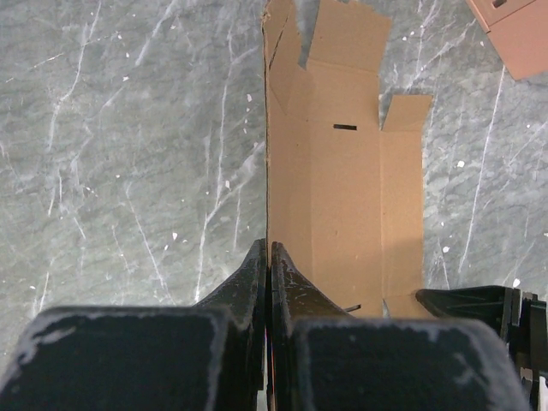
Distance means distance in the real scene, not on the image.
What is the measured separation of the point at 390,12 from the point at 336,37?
69 mm

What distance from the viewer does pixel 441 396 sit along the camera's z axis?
3.1 cm

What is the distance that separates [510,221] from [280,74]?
0.310m

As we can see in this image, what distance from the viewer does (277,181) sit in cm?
29.8

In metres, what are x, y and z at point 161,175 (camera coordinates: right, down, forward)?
(-0.100, -0.029, 0.300)

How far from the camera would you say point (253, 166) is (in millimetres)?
316

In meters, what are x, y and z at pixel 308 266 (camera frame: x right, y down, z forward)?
(0.034, 0.056, 0.316)

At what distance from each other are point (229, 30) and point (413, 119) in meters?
0.201

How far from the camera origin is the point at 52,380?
0.107 ft

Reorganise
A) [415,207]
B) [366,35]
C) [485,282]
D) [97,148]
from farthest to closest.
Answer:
[485,282] → [415,207] → [366,35] → [97,148]

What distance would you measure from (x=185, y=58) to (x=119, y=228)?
16.2 centimetres

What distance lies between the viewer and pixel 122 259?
11.73 inches

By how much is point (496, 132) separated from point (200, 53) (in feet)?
1.069

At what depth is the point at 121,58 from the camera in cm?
28.6

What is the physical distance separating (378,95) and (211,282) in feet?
0.812

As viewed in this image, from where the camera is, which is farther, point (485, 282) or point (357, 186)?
point (485, 282)

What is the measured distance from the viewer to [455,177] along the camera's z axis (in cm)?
36.2

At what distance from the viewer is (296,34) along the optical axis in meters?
0.312

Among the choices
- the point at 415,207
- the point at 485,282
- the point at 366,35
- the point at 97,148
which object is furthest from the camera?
the point at 485,282

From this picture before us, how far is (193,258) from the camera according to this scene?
12.24 inches

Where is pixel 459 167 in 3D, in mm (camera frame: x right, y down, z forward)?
(203, -44, 363)

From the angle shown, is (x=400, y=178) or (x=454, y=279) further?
(x=454, y=279)

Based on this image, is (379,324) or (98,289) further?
(98,289)
